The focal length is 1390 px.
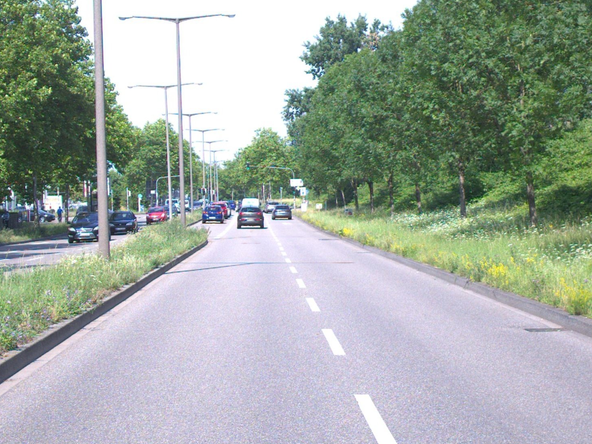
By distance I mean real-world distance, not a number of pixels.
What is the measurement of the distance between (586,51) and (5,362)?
63.7ft

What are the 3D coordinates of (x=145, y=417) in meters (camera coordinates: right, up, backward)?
(-1.07, -1.38, -9.85)

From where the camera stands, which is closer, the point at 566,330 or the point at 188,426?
the point at 188,426

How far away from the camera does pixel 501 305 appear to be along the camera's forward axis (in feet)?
68.9

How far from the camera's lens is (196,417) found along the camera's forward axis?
992cm

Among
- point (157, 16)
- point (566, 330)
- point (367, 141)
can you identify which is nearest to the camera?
point (566, 330)

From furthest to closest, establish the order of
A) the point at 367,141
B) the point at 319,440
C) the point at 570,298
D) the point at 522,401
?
the point at 367,141, the point at 570,298, the point at 522,401, the point at 319,440

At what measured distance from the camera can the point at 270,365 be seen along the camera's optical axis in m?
13.2

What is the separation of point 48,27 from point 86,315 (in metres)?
64.0

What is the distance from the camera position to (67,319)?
1612 cm

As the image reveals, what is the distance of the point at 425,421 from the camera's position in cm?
978

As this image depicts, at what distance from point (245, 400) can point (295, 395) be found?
48cm

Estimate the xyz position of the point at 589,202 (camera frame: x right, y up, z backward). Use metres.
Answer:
(9.60, 0.64, -45.48)

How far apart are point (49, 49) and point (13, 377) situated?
218ft

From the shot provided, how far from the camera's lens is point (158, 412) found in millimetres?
10198

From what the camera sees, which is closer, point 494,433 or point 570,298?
point 494,433

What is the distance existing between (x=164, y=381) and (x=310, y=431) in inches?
114

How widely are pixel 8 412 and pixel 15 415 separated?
200 millimetres

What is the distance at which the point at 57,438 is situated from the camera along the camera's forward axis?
910 centimetres

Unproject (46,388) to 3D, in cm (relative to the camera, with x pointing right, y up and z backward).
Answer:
(-207, -137, -1148)

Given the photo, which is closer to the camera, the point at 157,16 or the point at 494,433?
the point at 494,433

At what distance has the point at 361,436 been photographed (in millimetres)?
9251

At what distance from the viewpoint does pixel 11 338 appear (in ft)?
42.4
